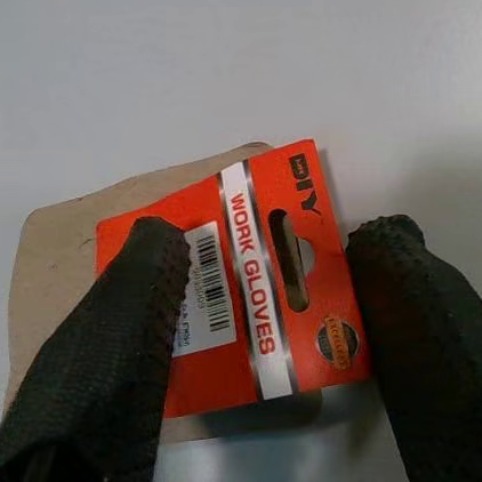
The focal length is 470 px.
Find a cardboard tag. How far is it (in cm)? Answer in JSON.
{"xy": [270, 330], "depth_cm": 9.7}
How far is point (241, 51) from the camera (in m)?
0.141
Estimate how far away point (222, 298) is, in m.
0.104
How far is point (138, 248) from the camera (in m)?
0.087
